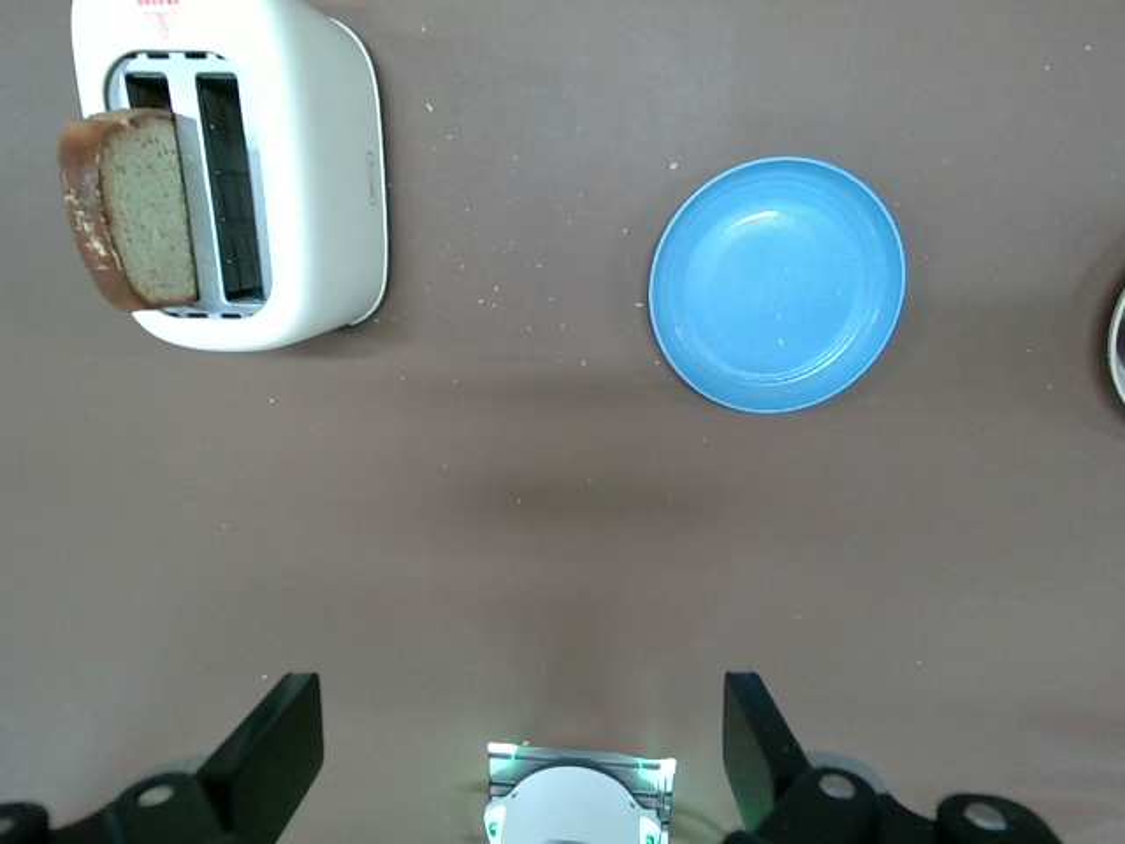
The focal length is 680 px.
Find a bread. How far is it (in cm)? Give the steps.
Location: (118, 157)
Edges: (112, 111), (140, 308)
Size in the image = √((140 − 112)² + (308 − 111)²) = 199 px
Actual size ≈ 10.1 cm
Depth = focal length × actual size / size in the image = 680 × 10.1 / 199 = 34.5 cm
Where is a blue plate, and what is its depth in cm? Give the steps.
Location: (779, 268)
Edges: (651, 285), (904, 285)
Size in the image = 904 − 651 = 253 px
Actual size ≈ 19.7 cm
Depth = focal length × actual size / size in the image = 680 × 19.7 / 253 = 52.9 cm
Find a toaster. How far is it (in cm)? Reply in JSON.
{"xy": [268, 83], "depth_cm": 38.3}
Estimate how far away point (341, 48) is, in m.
0.46
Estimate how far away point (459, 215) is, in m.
0.55
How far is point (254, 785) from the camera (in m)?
0.12
